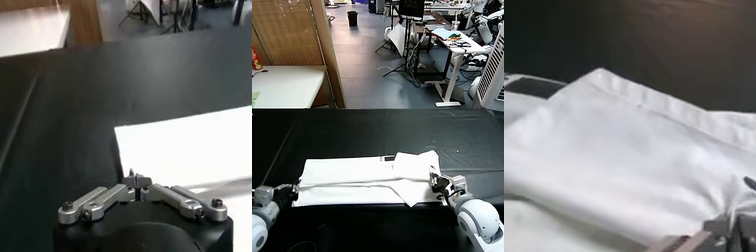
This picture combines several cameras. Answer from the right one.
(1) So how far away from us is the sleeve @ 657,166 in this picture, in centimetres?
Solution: I'd say 26.1 cm.
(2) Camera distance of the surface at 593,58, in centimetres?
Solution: The surface at 593,58 sits about 40.3 cm away.
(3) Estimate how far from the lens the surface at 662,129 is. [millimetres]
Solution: Maybe 279 mm.
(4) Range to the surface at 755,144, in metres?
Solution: The camera is 0.273 m from the surface at 755,144.
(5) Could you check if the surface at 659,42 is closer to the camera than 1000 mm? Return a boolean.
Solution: true
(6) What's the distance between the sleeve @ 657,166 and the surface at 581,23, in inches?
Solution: ~10.0 in
